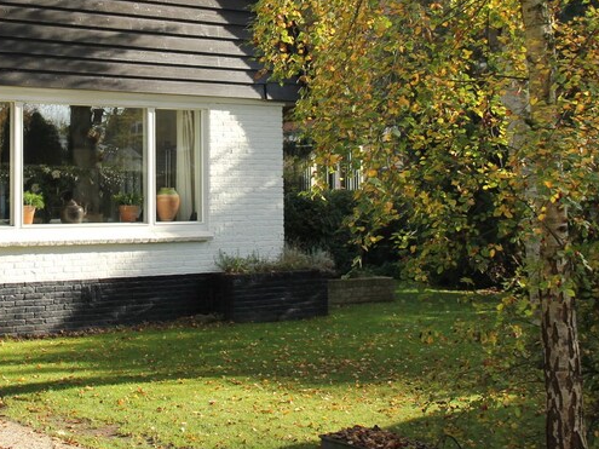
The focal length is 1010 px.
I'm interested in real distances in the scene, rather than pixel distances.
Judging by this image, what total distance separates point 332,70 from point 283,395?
395 cm

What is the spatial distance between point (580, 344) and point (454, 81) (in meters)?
1.68

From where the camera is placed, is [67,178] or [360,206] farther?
[67,178]

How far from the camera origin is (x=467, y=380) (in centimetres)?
627

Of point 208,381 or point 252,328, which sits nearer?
point 208,381

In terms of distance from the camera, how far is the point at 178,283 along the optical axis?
13.6m

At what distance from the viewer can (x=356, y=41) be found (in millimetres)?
6168

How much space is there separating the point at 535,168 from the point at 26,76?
795 cm

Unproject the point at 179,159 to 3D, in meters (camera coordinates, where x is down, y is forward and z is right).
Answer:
(-0.89, 13.76, -1.64)

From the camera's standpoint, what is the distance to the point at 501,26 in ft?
21.4

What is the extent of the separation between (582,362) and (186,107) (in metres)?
8.38

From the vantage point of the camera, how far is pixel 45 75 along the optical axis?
38.8ft

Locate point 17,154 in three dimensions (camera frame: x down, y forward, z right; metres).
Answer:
(-0.83, 11.82, -3.39)

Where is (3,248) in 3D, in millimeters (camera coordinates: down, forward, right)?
(301, 11756, -3520)

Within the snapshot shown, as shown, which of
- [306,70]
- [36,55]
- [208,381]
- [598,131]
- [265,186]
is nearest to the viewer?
[598,131]

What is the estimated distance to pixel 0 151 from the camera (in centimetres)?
1183

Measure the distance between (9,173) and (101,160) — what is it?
1363 mm

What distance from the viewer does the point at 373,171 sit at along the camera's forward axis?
574 centimetres

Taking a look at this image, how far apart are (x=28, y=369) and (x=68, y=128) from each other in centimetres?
357

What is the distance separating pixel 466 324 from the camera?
6.10 m

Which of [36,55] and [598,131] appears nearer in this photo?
[598,131]

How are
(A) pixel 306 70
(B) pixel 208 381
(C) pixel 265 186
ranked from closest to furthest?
(A) pixel 306 70 → (B) pixel 208 381 → (C) pixel 265 186

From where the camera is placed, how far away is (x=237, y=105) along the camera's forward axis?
46.4ft
